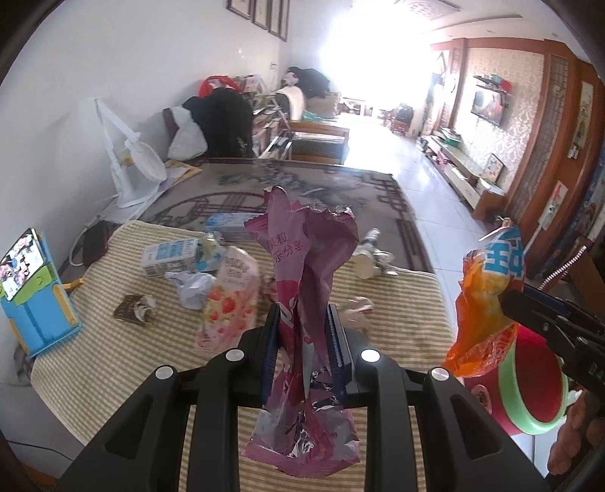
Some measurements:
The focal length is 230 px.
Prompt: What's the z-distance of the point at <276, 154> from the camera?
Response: 147.4cm

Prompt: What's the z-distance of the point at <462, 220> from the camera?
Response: 197.4cm

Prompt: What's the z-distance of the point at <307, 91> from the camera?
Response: 265.8cm

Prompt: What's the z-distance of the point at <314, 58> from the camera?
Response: 255.8cm

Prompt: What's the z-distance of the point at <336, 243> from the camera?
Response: 11.3cm

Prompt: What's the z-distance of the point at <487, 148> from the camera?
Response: 204.1cm

